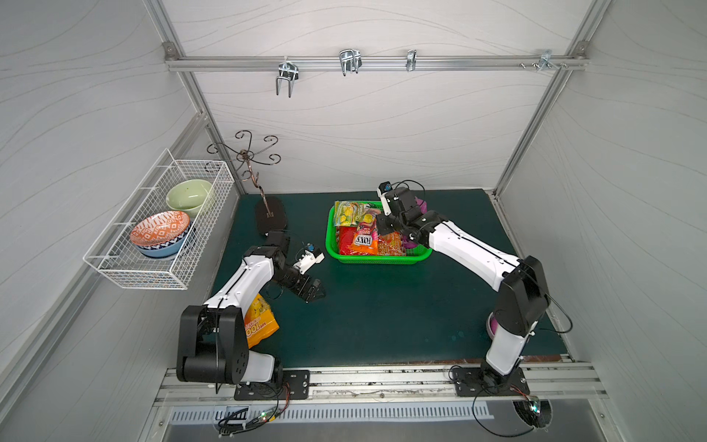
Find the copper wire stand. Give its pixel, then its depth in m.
(244, 156), 0.904 m
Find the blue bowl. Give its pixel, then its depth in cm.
(170, 247), 58.2 cm
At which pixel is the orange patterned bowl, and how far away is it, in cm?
(158, 228), 64.8 cm
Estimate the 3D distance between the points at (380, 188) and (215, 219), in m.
0.462
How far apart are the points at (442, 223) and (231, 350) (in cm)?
48.0
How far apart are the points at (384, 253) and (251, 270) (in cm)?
49.6
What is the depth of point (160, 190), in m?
0.717
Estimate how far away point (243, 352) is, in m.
0.461
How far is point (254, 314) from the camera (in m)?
0.824
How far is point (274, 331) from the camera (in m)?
0.801
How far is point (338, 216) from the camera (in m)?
1.007
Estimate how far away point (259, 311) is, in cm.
83.5
